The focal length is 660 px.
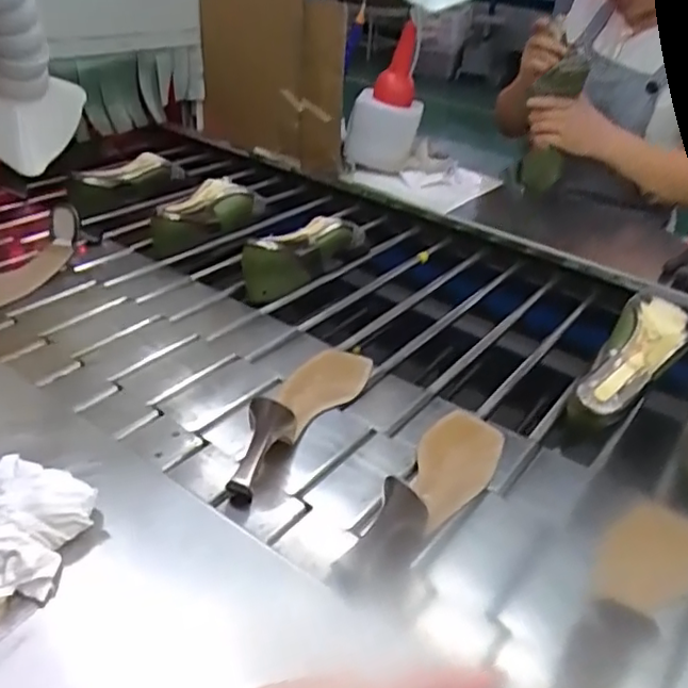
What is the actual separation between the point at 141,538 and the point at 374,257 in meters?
0.69

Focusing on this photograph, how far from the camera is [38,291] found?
872mm

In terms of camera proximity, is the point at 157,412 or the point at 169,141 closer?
the point at 157,412

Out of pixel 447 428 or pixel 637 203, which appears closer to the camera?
pixel 447 428

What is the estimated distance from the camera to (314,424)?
2.246ft

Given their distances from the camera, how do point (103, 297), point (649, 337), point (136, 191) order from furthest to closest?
point (136, 191) → point (103, 297) → point (649, 337)

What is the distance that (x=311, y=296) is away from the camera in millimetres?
1004

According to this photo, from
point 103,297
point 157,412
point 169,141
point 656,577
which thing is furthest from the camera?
point 169,141

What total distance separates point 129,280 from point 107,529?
0.50 m

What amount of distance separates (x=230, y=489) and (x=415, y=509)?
0.17 meters

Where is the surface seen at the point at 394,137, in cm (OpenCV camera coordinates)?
(9.7, -39.6, 126.4)

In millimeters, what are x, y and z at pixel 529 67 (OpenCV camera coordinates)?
(323, -481, 1144)

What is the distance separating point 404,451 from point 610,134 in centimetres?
81.7

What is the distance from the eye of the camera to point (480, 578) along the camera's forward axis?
20.95 inches

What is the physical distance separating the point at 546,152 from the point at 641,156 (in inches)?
7.30

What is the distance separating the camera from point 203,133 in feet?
5.08

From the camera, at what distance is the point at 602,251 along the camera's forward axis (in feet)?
4.48

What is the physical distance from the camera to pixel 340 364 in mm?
783

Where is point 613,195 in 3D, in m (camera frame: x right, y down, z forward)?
(0.522, -0.288, 1.272)

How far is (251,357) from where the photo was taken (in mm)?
789

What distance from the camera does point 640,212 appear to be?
1.30m

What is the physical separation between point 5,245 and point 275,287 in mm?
427

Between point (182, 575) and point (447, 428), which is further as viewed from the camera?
point (447, 428)
